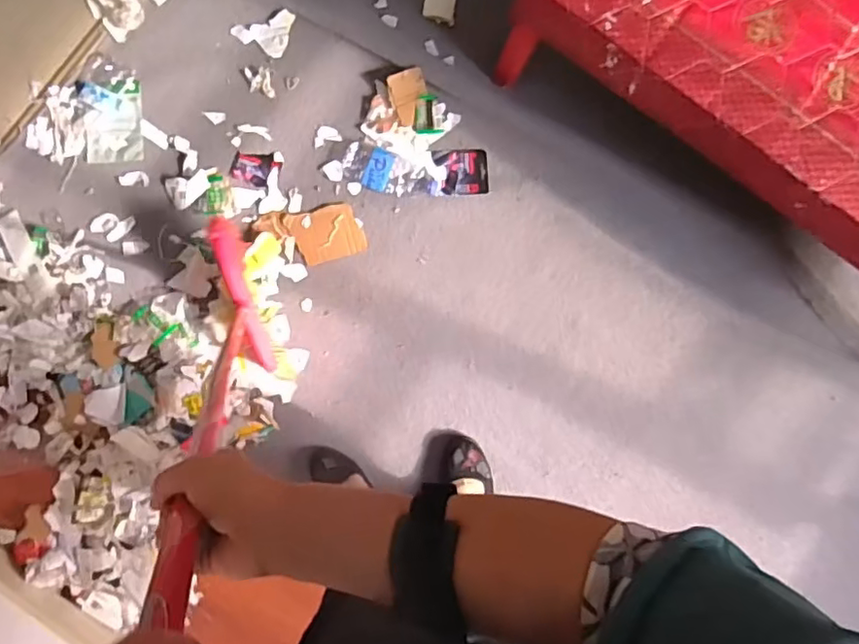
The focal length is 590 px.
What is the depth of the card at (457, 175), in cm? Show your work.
Opposite edges: (433, 162), (487, 162)
Real span ≈ 11.8 cm
Span in the image = 487 - 433 = 54 px
Depth = focal length × real span / span in the image = 590 × 11.8 / 54 = 128.9 cm
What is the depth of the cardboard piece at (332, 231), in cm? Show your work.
Opposite edges: (295, 244), (361, 224)
Real span ≈ 14.7 cm
Span in the image = √((361 - 295)² + (244 - 224)²) = 69 px
Depth = focal length × real span / span in the image = 590 × 14.7 / 69 = 125.7 cm
